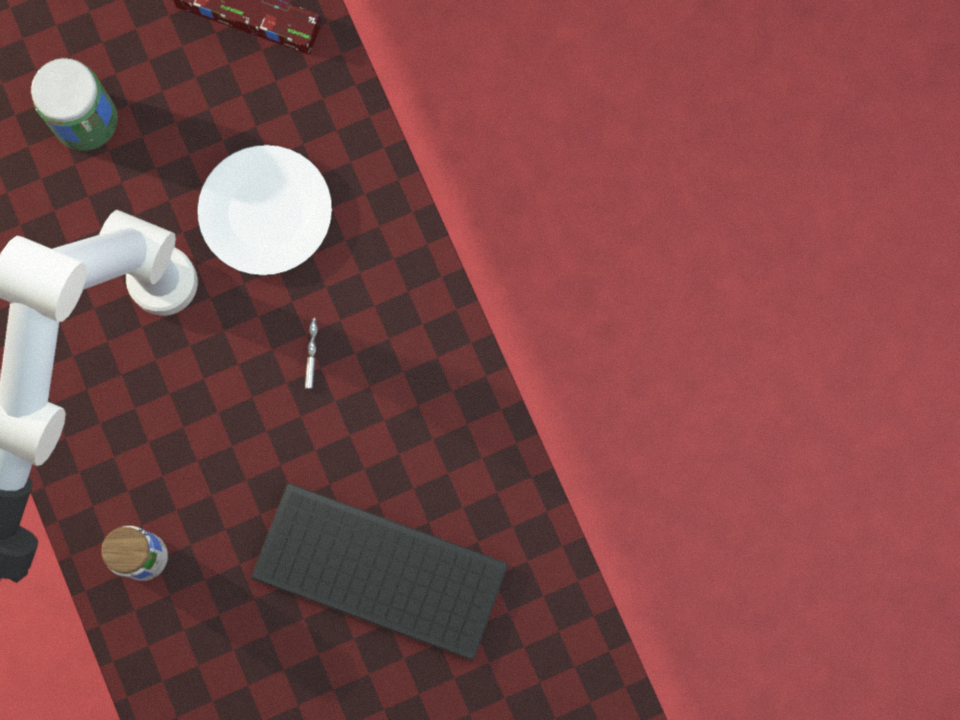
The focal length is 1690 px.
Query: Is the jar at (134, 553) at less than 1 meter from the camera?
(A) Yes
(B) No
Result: (B)
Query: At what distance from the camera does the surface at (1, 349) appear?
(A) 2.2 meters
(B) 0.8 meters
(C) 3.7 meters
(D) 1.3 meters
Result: (A)
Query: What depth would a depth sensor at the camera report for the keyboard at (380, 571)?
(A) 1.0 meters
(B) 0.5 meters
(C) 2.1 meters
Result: (C)
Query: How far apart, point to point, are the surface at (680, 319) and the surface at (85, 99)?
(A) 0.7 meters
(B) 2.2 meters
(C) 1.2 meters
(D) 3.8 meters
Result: (C)
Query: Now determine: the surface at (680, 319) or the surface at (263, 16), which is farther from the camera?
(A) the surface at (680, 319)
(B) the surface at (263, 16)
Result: (A)
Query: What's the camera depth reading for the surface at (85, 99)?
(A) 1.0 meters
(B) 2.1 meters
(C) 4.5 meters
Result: (B)
